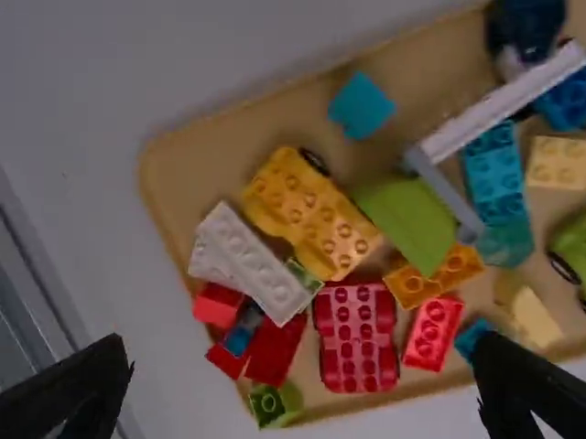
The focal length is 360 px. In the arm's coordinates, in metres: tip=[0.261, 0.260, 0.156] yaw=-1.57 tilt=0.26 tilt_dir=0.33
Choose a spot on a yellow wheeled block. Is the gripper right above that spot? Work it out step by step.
Yellow wheeled block: pixel (311, 215)
Where the gripper would land: (321, 224)
Offset right in the image: about -0.007 m
Offset up in the image: about 0.006 m
Image right, in the arm's axes = (cos(yaw), sin(yaw)) = (cos(-1.57), sin(-1.57)) = (0.001, -1.000)
Image up, in the arm's axes = (-sin(yaw), cos(yaw)) = (1.000, 0.001)
Move = offset right * image right + offset up * image up = -0.007 * (0.001, -1.000) + 0.006 * (1.000, 0.001) = (0.006, 0.007) m
New position = tip + move = (0.261, 0.260) + (0.006, 0.007) = (0.267, 0.267) m
Length of the move = sqrt(0.006^2 + 0.007^2) = 0.009 m
Lined up (within 0.02 m)? 0.009 < 0.02, so yes
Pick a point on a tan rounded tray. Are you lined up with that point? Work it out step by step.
Tan rounded tray: pixel (197, 168)
Where the gripper would land: (321, 224)
Offset right in the image: about -0.095 m
Offset up in the image: about 0.037 m
Image right, in the arm's axes = (cos(yaw), sin(yaw)) = (cos(-1.57), sin(-1.57)) = (0.001, -1.000)
Image up, in the arm's axes = (-sin(yaw), cos(yaw)) = (1.000, 0.001)
Move = offset right * image right + offset up * image up = -0.095 * (0.001, -1.000) + 0.037 * (1.000, 0.001) = (0.037, 0.095) m
New position = tip + move = (0.261, 0.260) + (0.037, 0.095) = (0.298, 0.355) m
Length of the move = sqrt(0.037^2 + 0.095^2) = 0.102 m
Lined up (within 0.02 m)? 0.102 >= 0.02, so no
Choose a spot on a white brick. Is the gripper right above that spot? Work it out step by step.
White brick: pixel (255, 263)
Where the gripper would land: (321, 224)
Offset right in the image: about -0.048 m
Offset up in the image: about -0.030 m
Image right, in the arm's axes = (cos(yaw), sin(yaw)) = (cos(-1.57), sin(-1.57)) = (0.001, -1.000)
Image up, in the arm's axes = (-sin(yaw), cos(yaw)) = (1.000, 0.001)
Move = offset right * image right + offset up * image up = -0.048 * (0.001, -1.000) + (-0.030) * (1.000, 0.001) = (-0.030, 0.048) m
New position = tip + move = (0.261, 0.260) + (-0.030, 0.048) = (0.231, 0.308) m
Length of the move = sqrt((-0.030)^2 + 0.048^2) = 0.057 m
Lined up (within 0.02 m)? 0.057 >= 0.02, so no
